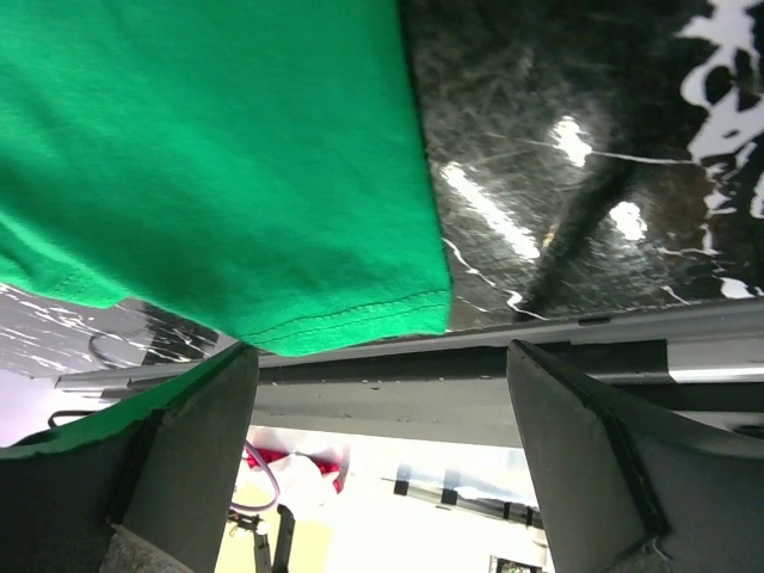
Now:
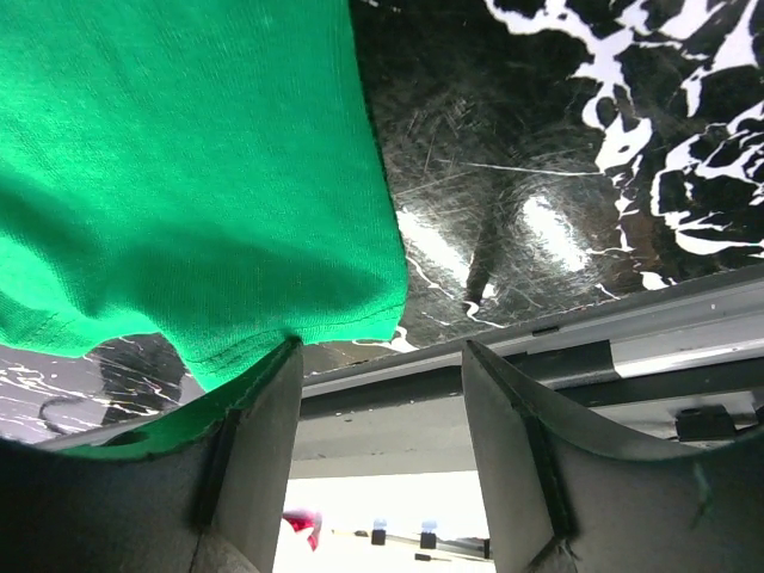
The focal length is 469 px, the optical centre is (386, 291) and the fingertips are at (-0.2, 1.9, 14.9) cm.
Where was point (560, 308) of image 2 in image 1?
[616, 307]
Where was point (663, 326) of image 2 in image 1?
[733, 330]
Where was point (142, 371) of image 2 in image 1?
[172, 323]
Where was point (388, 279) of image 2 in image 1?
[423, 263]
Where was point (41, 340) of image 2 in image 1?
[68, 290]
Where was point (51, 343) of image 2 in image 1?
[79, 293]
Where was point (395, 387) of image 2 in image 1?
[424, 361]
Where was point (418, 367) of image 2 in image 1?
[447, 343]
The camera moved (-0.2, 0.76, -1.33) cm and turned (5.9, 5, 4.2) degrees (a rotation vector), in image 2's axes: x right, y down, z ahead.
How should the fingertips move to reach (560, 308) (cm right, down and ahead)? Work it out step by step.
In image 1: (616, 307)
Lens distortion: small
With the camera's turn undone = (616, 307) rotated by (-5.9, -5, -4.2) degrees = (571, 339)
Parallax in y = 339 − 308 = 31 px
Pixels from centre = 339 − 291 = 48 px
Depth = (focal length × move down − pixels from centre × move ahead) / parallax = (469 × 0.76 − 48 × (-1.33)) / 31 = (356.44 − (-63.84)) / 31 = 420.28 / 31 = 13.6 cm
Right of the camera = (x − centre x) × depth / focal length = (560 − 386) × 13.6 / 469 = 5.0 cm
Down from the camera = (y − centre y) × depth / focal length = (308 − 291) × 13.6 / 469 = 0.5 cm
From the fingertips = (right, down, depth) − fingertips = (5.0, 0.5, 13.6) − (-0.2, 1.9, 14.9) = (5.2, -1.4, -1.3) cm
If I closed now, would that point be between the fingertips? no
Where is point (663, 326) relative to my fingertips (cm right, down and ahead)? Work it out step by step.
In image 1: (733, 330)
Lens distortion: small
With the camera's turn undone = (733, 330) rotated by (-5.9, -5, -4.2) degrees = (680, 352)
Parallax in y = 352 − 326 = 26 px
Pixels from centre = 352 − 291 = 61 px
Depth = (focal length × move down − pixels from centre × move ahead) / parallax = (469 × 0.76 − 61 × (-1.33)) / 26 = (356.44 − (-81.13)) / 26 = 437.57 / 26 = 16.8 cm
Right of the camera = (x − centre x) × depth / focal length = (663 − 386) × 16.8 / 469 = 9.9 cm
Down from the camera = (y − centre y) × depth / focal length = (326 − 291) × 16.8 / 469 = 1.3 cm
From the fingertips = (right, down, depth) − fingertips = (9.9, 1.3, 16.8) − (-0.2, 1.9, 14.9) = (10.1, -0.6, 1.9) cm
If I closed now, would that point be between the fingertips? no
